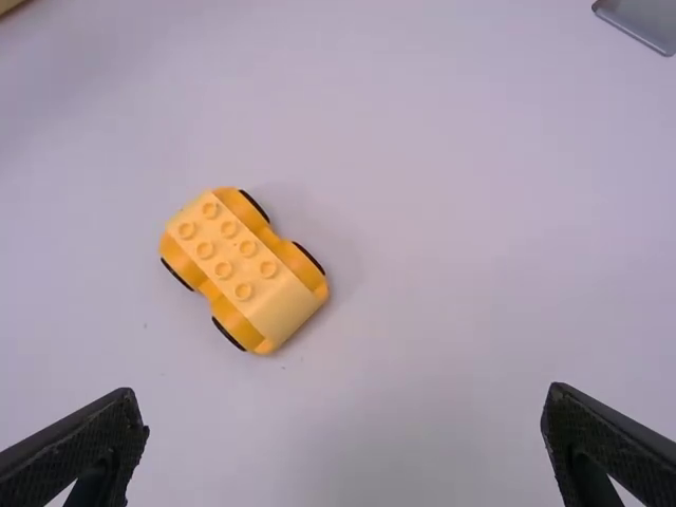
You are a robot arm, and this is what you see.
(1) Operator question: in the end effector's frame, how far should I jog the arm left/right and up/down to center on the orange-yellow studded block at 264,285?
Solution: The in-plane displacement from the gripper axis to the orange-yellow studded block at 264,285 amounts to 1.5 inches to the left and 1.1 inches down.
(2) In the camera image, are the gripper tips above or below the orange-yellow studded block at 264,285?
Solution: The gripper tips appear below the orange-yellow studded block at 264,285 in the camera image.
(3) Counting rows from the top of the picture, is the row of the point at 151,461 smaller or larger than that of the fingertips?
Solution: The row number is larger for the point at 151,461.
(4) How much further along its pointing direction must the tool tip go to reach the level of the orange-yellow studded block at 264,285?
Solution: The remaining forward travel before the fingers are even with the orange-yellow studded block at 264,285 is 4.2 inches.
